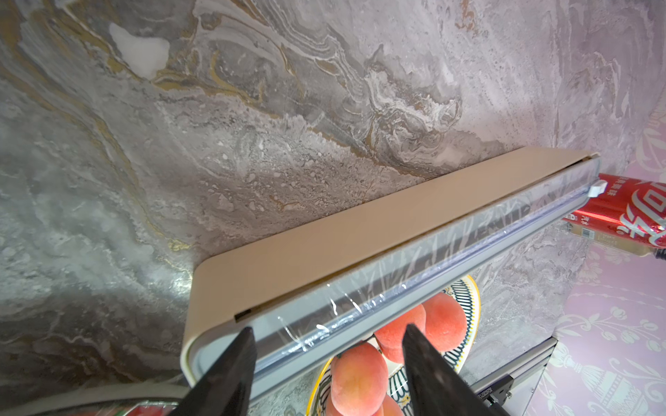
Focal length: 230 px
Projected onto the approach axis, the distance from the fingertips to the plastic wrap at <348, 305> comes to 0.02 meters.
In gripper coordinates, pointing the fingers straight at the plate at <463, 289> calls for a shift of 0.14 meters right and 0.09 meters down.
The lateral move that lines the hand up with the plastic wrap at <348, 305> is 0.01 meters right.
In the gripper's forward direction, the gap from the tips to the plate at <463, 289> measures 0.12 meters.
